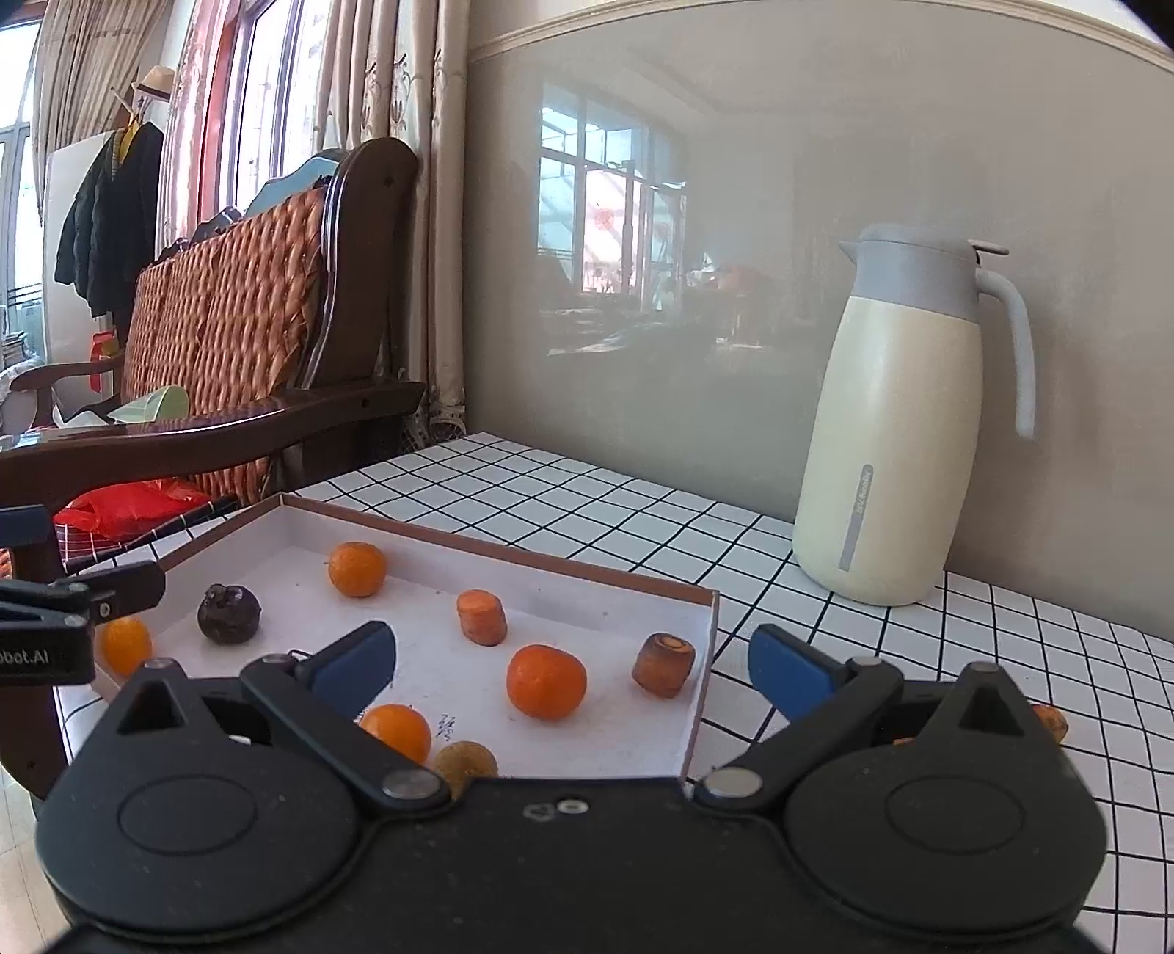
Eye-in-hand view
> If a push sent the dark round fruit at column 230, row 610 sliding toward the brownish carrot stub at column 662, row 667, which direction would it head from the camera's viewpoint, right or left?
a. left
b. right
b. right
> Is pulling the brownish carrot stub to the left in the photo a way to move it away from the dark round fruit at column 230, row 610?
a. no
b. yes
a. no
